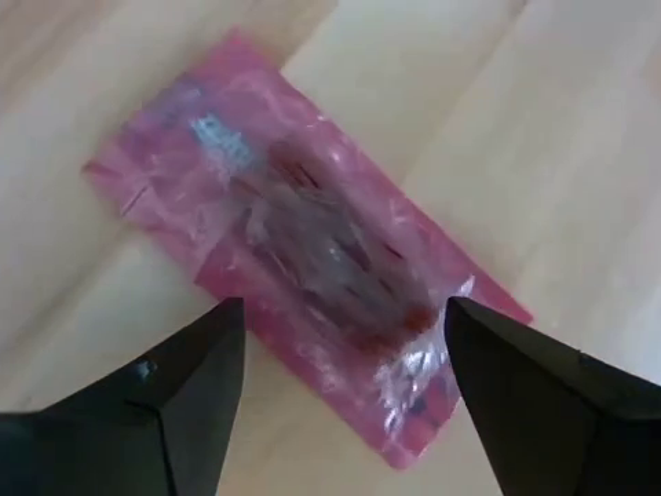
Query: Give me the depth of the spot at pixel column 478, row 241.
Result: Measured from the camera, the spot at pixel column 478, row 241 is 12.8 centimetres away.
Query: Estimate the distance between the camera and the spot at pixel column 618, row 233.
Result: The spot at pixel column 618, row 233 lies at roughly 13.9 centimetres from the camera.
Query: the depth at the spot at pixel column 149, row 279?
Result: The distance between the camera and the spot at pixel column 149, row 279 comes out to 10.8 centimetres.
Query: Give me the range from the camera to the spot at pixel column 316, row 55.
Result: The picture puts the spot at pixel column 316, row 55 at a depth of 12.7 centimetres.
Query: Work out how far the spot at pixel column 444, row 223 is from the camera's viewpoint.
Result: The spot at pixel column 444, row 223 sits 12.7 centimetres from the camera.
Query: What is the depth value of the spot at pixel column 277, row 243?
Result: The spot at pixel column 277, row 243 lies at roughly 11.5 centimetres from the camera.
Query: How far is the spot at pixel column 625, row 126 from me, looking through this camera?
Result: The range from the camera to the spot at pixel column 625, row 126 is 14.6 centimetres.
